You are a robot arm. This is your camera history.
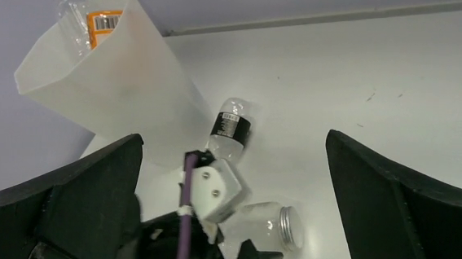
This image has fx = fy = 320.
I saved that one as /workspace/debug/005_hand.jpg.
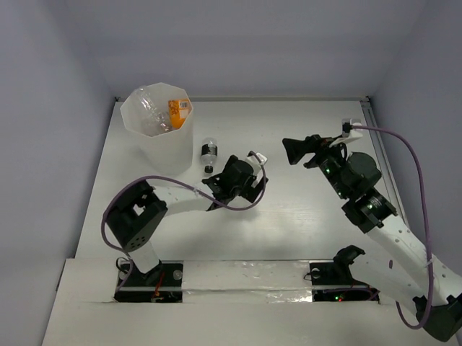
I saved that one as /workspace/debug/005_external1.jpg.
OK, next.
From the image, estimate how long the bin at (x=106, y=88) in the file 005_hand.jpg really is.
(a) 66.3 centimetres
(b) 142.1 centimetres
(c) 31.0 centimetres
(c)
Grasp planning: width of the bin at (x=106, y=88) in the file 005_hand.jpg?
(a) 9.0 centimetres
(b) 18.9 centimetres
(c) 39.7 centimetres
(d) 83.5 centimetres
(b)
